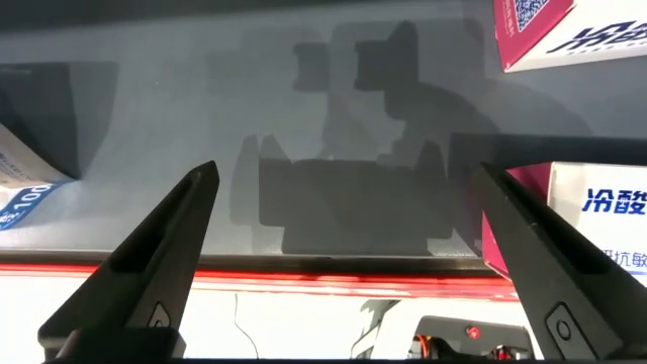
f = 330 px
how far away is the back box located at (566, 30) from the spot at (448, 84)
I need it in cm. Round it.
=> 5 centimeters.
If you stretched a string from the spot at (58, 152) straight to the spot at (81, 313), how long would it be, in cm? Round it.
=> 17 centimeters.
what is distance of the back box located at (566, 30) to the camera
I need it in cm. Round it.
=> 12 centimeters.
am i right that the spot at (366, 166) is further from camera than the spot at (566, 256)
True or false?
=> True.
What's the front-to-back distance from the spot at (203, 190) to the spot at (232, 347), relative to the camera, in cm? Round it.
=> 101 centimeters.
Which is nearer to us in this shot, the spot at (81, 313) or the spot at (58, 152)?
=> The spot at (81, 313).
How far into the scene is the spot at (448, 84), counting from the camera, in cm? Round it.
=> 17 centimeters.
